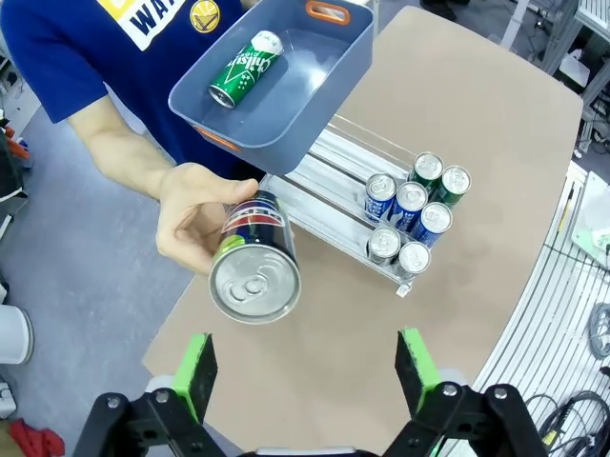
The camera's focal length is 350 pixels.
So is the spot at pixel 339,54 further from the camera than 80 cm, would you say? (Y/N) N
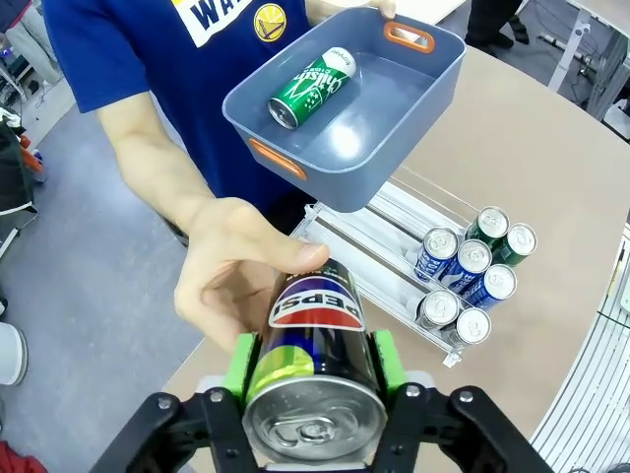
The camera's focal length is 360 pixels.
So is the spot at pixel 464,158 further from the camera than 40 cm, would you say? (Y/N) Y
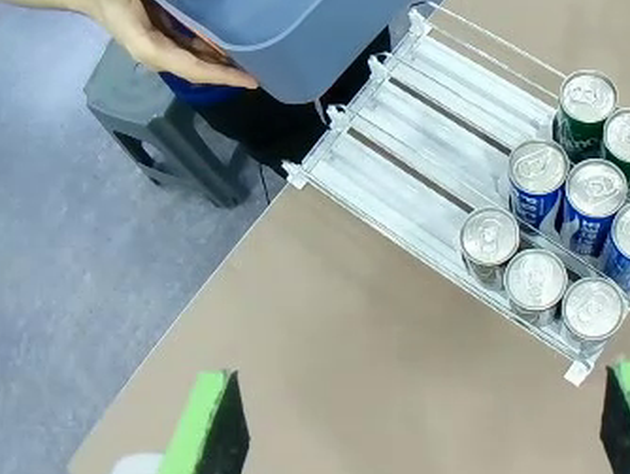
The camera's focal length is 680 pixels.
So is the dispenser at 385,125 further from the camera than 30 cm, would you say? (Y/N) Y
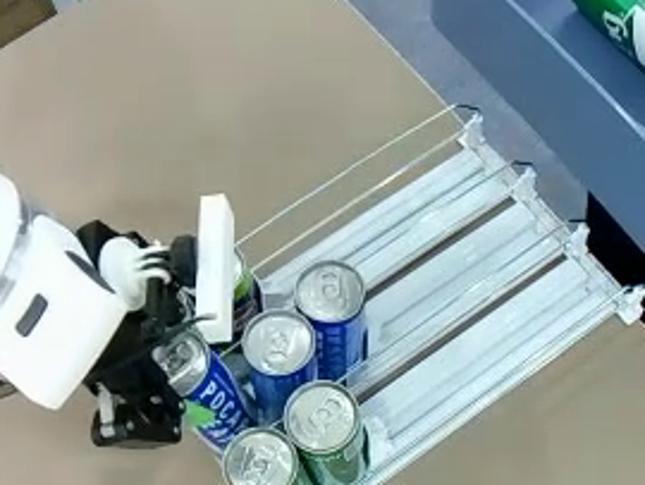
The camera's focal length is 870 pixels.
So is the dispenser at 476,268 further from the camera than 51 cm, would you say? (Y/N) Y
